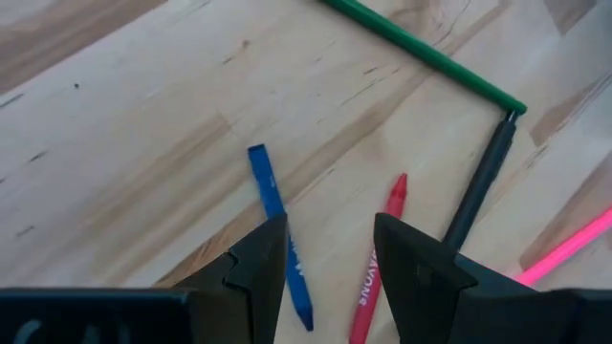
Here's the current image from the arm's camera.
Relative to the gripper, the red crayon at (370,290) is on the right.
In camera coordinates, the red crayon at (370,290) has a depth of 6.1 inches.
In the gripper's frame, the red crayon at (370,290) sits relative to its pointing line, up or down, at 2.1 inches down.
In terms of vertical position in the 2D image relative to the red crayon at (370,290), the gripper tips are further up.
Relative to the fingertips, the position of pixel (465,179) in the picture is higher.
